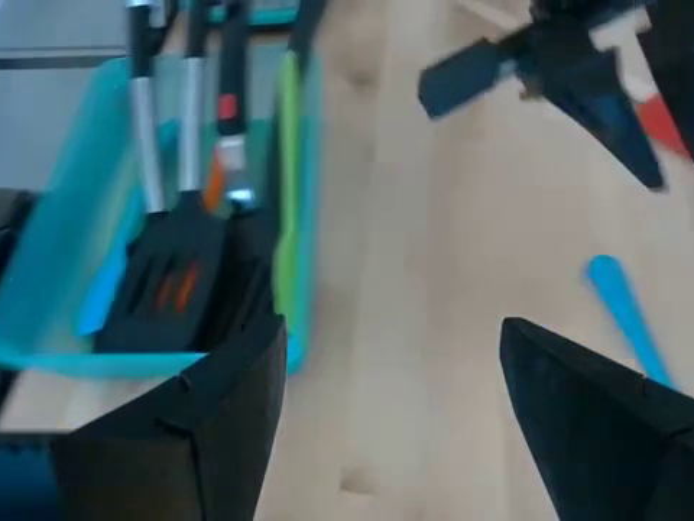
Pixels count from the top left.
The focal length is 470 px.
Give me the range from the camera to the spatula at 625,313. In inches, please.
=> 11.8 inches.
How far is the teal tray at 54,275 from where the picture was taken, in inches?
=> 13.0 inches.
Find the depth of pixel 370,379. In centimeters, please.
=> 29.8 centimeters.
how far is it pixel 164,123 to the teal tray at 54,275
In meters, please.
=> 0.150 meters.
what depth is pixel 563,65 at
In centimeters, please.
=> 19.3 centimeters.
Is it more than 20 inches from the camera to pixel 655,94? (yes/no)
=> No.
